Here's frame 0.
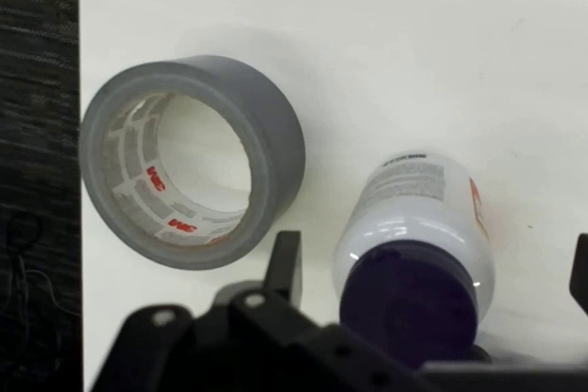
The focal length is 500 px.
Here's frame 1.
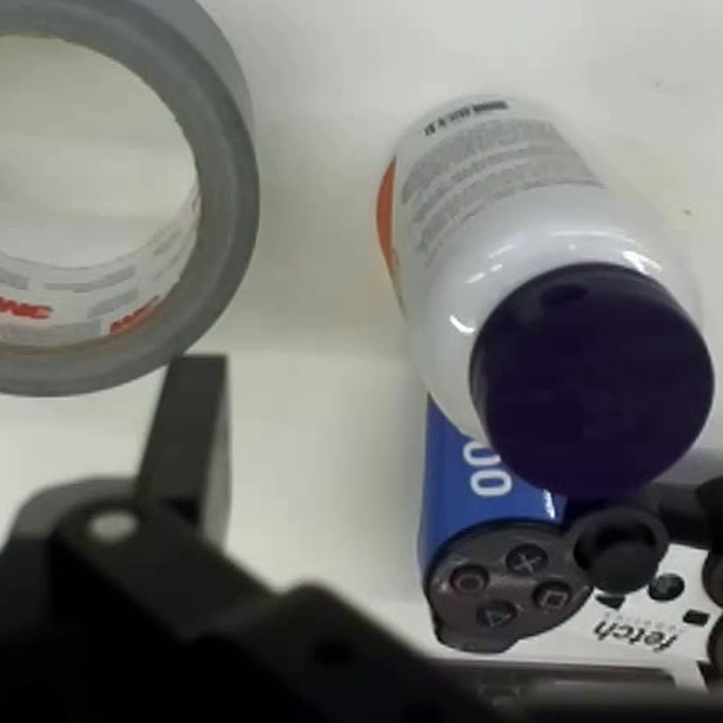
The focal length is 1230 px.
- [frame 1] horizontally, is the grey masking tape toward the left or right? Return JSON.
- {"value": "left"}
